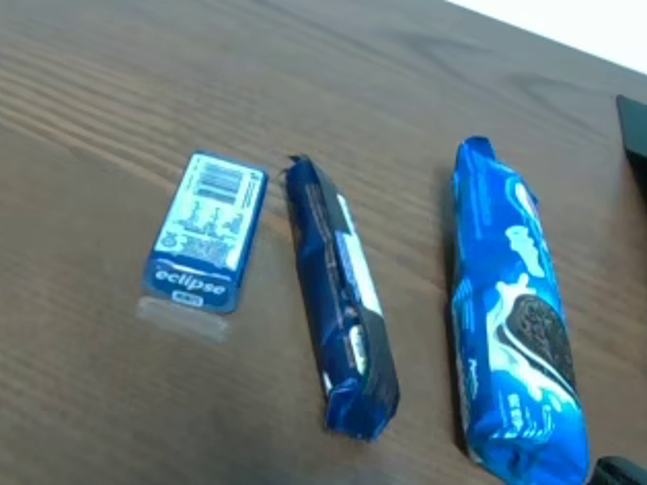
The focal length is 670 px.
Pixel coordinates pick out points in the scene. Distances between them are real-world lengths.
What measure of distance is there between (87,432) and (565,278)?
0.838 ft

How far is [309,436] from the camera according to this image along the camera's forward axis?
10.01 inches

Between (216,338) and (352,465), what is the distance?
0.242 ft

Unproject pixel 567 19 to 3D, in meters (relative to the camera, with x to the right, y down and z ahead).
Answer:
(0.205, -0.188, 0.583)

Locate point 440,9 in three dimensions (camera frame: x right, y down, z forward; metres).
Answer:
(0.096, -0.194, 0.569)

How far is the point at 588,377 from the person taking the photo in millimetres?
319

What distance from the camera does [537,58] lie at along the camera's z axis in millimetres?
550

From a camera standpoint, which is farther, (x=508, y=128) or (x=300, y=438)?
(x=508, y=128)

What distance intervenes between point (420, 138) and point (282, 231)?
135mm

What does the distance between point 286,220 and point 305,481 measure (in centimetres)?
13.5

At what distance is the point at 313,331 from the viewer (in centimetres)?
27.8

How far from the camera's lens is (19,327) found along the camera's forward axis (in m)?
0.249

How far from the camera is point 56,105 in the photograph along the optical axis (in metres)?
0.346

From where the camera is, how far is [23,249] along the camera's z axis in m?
0.275

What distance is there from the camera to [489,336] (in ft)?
0.886

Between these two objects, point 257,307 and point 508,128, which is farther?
point 508,128

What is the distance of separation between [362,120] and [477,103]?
0.330 ft

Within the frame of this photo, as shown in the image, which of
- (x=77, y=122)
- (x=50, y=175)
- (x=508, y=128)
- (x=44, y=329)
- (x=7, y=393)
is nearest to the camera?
(x=7, y=393)

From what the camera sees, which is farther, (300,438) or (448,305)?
(448,305)

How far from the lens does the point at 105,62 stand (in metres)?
0.385

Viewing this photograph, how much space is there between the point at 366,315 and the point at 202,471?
0.087 m

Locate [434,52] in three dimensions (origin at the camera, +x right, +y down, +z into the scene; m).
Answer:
(0.081, -0.141, 0.507)

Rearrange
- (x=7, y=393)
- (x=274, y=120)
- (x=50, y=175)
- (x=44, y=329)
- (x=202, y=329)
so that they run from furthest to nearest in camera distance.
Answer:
(x=274, y=120) → (x=50, y=175) → (x=202, y=329) → (x=44, y=329) → (x=7, y=393)
